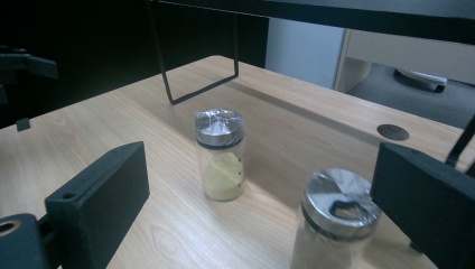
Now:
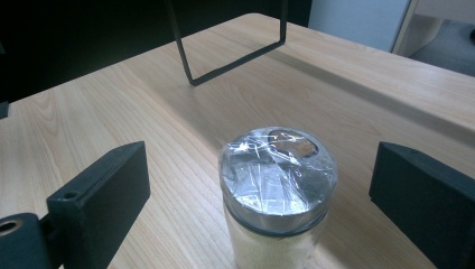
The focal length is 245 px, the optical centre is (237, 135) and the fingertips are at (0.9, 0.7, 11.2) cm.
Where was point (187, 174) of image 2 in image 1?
[173, 155]
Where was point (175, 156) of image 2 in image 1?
[164, 146]
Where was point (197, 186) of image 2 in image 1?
[180, 160]
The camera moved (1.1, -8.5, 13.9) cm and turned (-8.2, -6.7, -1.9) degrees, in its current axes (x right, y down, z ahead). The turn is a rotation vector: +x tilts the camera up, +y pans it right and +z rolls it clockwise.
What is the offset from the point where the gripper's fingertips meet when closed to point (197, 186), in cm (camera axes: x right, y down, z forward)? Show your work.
Match in image 1: (180, 160)
Lens distortion: small
With the camera's turn undone = (180, 160) rotated by (8.2, 6.7, 1.9) degrees = (210, 123)
Parallax in y = 123 − 186 = -63 px
Pixels from centre = 123 − 135 = -12 px
Depth = (focal length × move down − pixels from centre × move ahead) ÷ parallax = (245 × (-8.5) − (-12) × 13.9) ÷ (-63) = (-2082.5 − (-166.8)) ÷ (-63) = -1915.7 ÷ (-63) = 30.4 cm
Right of the camera = (x − centre x) × depth ÷ focal length = (197 − 237) × 30.4 ÷ 245 = -5.0 cm
Down from the camera = (y − centre y) × depth ÷ focal length = (186 − 135) × 30.4 ÷ 245 = 6.3 cm
From the fingertips = (right, down, depth) − fingertips = (-5.0, 6.3, 30.4) − (0.9, 0.7, 11.2) = (-5.9, 5.6, 19.2) cm
Would the fingertips close on that exact spot? no
